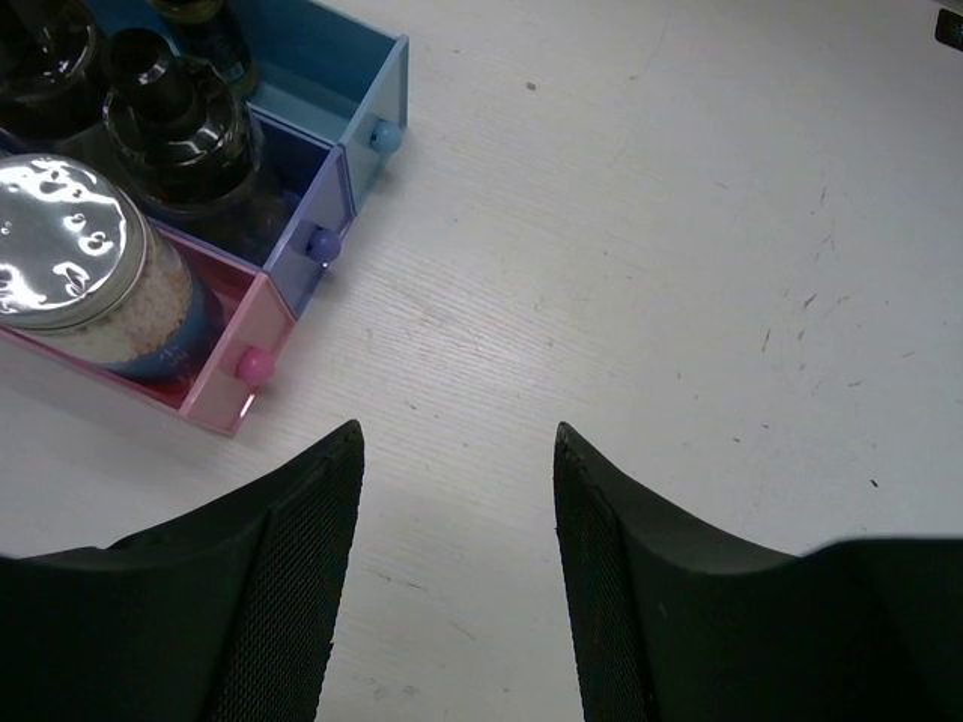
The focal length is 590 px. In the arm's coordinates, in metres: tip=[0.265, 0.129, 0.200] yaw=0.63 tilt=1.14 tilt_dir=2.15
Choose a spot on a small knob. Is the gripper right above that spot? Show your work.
Small knob: at (256, 363)
Going straight down, the gripper lands at: (435, 483)
Offset right in the image ≈ -0.092 m
Offset up in the image ≈ 0.055 m
Image right, in the arm's axes = (cos(yaw), sin(yaw)) = (cos(0.63), sin(0.63)) = (0.808, 0.589)
Image up, in the arm's axes = (-sin(yaw), cos(yaw)) = (-0.589, 0.808)
Move = offset right × image right + offset up × image up = -0.092 × (0.808, 0.589) + 0.055 × (-0.589, 0.808) = (-0.107, -0.010) m
Goal = tip + move = (0.265, 0.129) + (-0.107, -0.010) = (0.158, 0.119) m
Distance to move = √((-0.107)² + (-0.010)²) = 0.107 m
Lined up (within 0.02 m)? 0.107 ≥ 0.02, so no
